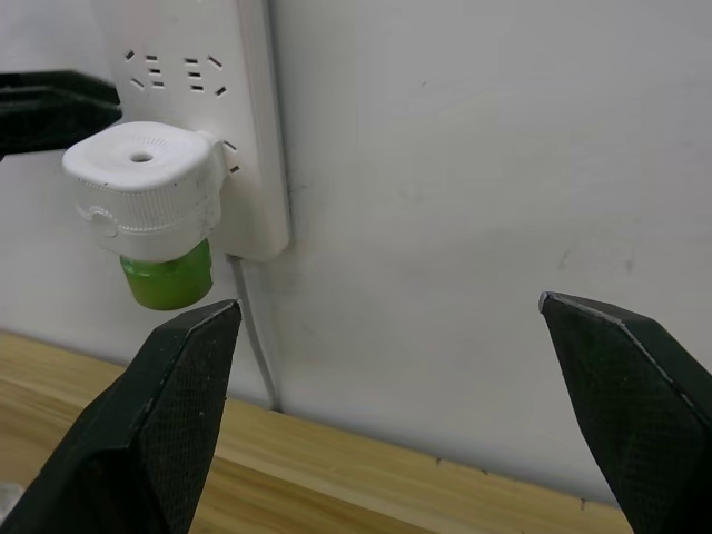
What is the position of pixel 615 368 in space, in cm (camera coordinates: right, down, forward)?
(4.5, 1.8, 7.5)

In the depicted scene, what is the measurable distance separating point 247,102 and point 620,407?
0.561ft

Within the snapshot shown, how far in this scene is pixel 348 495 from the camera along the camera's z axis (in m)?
0.299

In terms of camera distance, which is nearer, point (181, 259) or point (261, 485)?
point (181, 259)

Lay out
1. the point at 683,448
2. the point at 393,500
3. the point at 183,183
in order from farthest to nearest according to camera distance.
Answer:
the point at 393,500, the point at 183,183, the point at 683,448

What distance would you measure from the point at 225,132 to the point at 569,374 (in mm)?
168

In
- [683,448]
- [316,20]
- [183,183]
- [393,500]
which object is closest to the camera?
[683,448]

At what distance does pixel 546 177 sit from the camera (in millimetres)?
194

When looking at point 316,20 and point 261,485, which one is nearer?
point 316,20

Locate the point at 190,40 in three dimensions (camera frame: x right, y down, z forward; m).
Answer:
(-0.066, -0.090, 0.173)

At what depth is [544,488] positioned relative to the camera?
0.286 meters

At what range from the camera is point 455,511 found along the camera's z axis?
0.280 metres

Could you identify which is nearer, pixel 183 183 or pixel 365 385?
pixel 183 183

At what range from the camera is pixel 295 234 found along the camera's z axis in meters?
0.260

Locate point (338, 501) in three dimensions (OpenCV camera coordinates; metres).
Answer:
(-0.012, 0.163, 0.297)

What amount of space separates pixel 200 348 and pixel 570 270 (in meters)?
0.188

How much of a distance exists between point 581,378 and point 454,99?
143 millimetres

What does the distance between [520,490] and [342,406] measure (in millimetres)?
137

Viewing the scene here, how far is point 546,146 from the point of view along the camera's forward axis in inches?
7.37

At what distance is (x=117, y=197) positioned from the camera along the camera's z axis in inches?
5.70

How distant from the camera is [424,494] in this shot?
292 mm

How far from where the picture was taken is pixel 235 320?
0.330 ft

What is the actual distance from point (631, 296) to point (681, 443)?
0.556 ft
